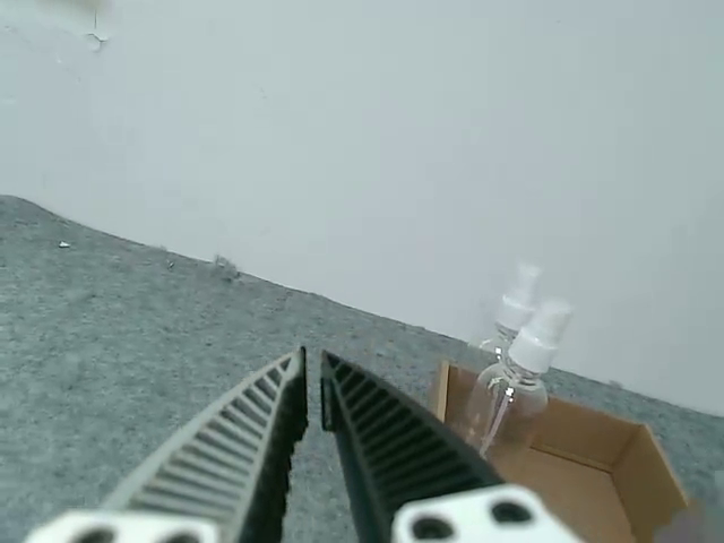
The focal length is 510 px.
depth from camera for the spot at pixel (582, 397)
a. 47.7 centimetres b. 23.2 centimetres
a. 47.7 centimetres
Quick one: depth of the spot at pixel (224, 153)?
a. 48.1 centimetres b. 28.7 centimetres c. 17.1 centimetres d. 10.2 centimetres
a. 48.1 centimetres
distance from camera to the spot at pixel (401, 70)?
a. 42.4 centimetres b. 21.2 centimetres
a. 42.4 centimetres
